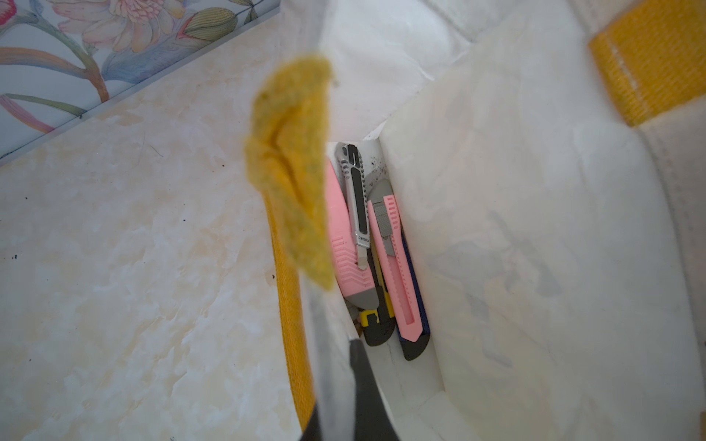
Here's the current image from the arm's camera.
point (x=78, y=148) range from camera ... 28.0 centimeters
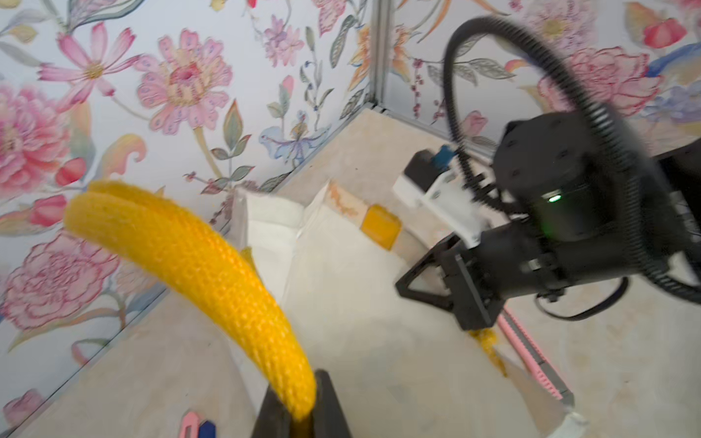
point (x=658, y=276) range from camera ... 22.5 centimeters
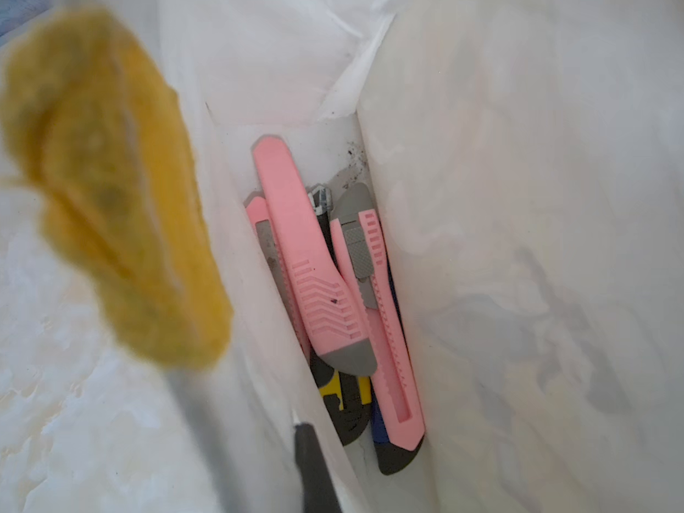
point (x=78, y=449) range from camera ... 24.3 centimeters
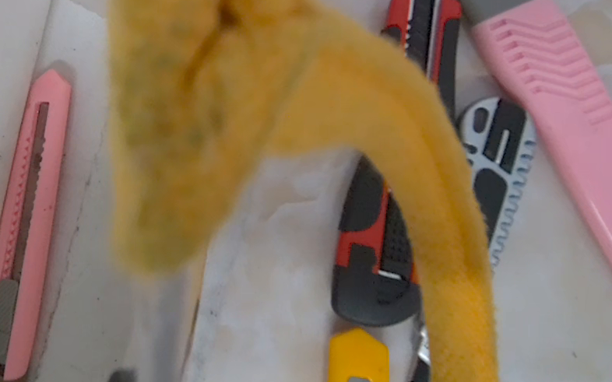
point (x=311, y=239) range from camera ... 26.2 centimeters
